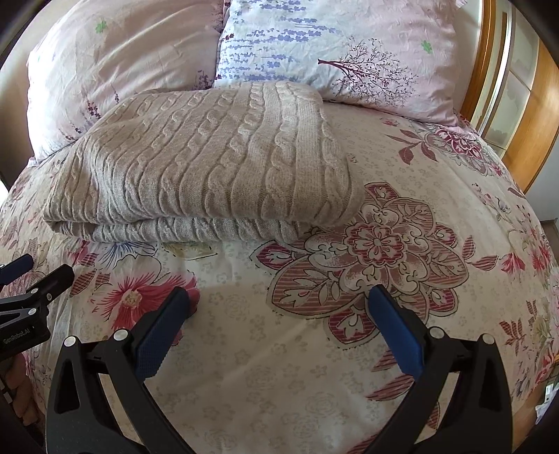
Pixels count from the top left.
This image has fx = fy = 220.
Q: in the picture how much farther away point (375,91) is than point (399,172)
A: 54 millimetres
Q: What depth would a depth sensor at the camera report for point (364,268)?
A: 120 millimetres
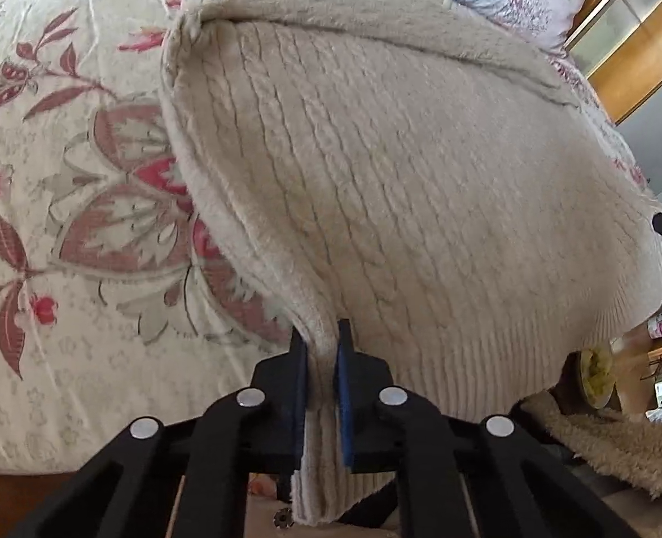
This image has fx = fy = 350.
Q: in the picture how much farther away point (412,22) is than point (204,1)
A: 75 millimetres
Q: What depth would a depth sensor at the camera report for point (408,132)?
A: 191 millimetres
